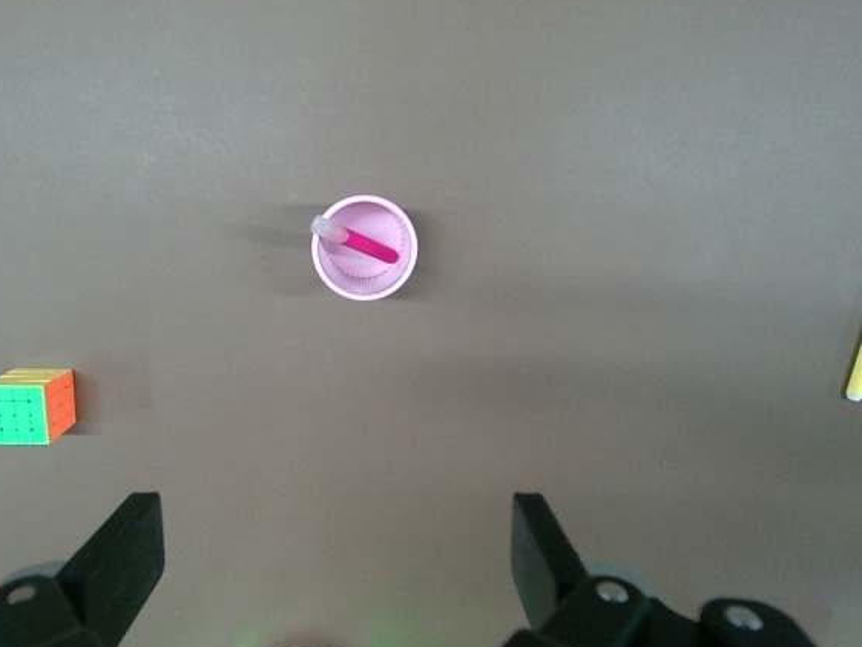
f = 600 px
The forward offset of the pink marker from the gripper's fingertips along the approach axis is 34.0 cm.
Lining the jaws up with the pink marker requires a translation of 3.5 cm to the left and 9.9 cm up.
